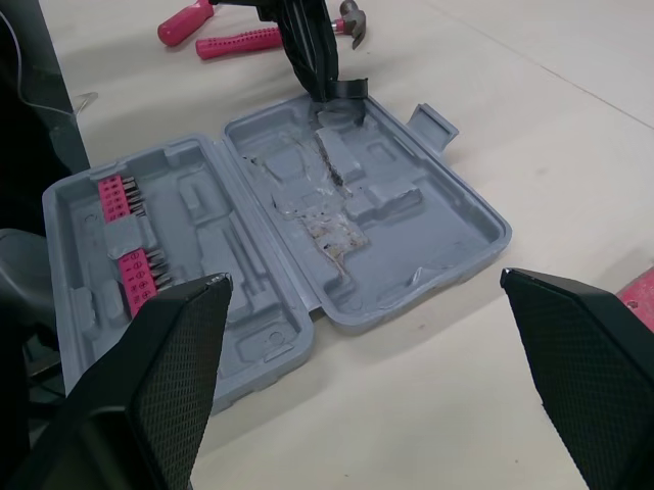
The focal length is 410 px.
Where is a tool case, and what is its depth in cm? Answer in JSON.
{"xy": [332, 208], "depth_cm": 27.0}
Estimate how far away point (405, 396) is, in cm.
19.6
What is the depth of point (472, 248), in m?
0.239
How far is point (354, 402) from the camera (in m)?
0.196
